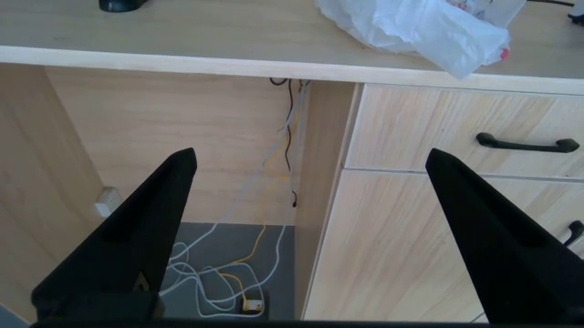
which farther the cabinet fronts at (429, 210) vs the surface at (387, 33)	the cabinet fronts at (429, 210)
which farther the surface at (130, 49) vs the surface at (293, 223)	the surface at (293, 223)
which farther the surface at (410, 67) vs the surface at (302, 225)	the surface at (302, 225)
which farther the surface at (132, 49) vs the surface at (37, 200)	the surface at (37, 200)
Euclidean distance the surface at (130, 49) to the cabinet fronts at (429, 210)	47.1 cm
